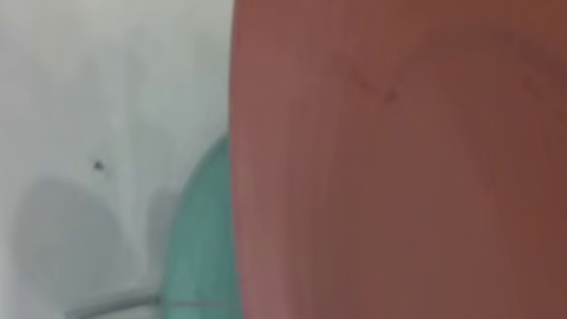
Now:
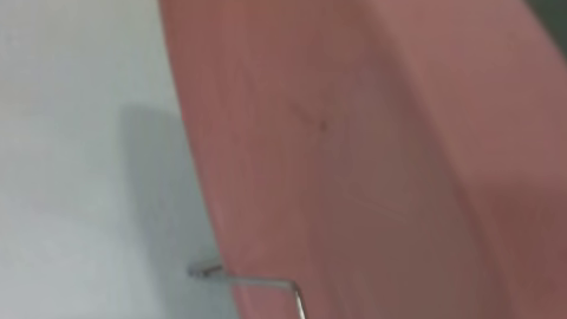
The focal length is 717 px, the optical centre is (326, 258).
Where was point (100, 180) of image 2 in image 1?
[15, 229]
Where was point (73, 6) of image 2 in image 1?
[12, 97]
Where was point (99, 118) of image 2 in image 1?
[21, 183]
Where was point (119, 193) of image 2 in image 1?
[29, 241]
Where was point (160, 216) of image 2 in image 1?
[59, 263]
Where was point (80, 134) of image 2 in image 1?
[4, 192]
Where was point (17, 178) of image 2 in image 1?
out of view
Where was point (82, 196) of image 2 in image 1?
out of view
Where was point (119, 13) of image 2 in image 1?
[47, 107]
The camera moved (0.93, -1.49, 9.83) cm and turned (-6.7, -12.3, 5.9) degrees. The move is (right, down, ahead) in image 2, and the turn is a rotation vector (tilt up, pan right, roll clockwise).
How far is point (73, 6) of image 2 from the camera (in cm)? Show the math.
Match in image 1: (12, 97)
Lens distortion: small
Corrected for the turn = (12, 97) rotated by (6.7, 12.3, -5.9) degrees = (157, 45)
Shift in x = 157 − 73 = 84 px
Pixels from centre = 157 − 326 = -169 px
Depth = (focal length × move right − pixels from centre × move ahead) / shift = (717 × 0.93 − (-169) × 9.83) / 84 = (666.81 − (-1661.27)) / 84 = 2328.08 / 84 = 27.7 cm
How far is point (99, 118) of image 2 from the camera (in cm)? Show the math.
Match in image 1: (21, 183)
Lens distortion: small
Corrected for the turn = (21, 183) rotated by (6.7, 12.3, -5.9) degrees = (177, 127)
Shift in x = 177 − 99 = 78 px
Pixels from centre = 177 − 326 = -149 px
Depth = (focal length × move right − pixels from centre × move ahead) / shift = (717 × 0.93 − (-149) × 9.83) / 78 = (666.81 − (-1464.67)) / 78 = 2131.48 / 78 = 27.3 cm
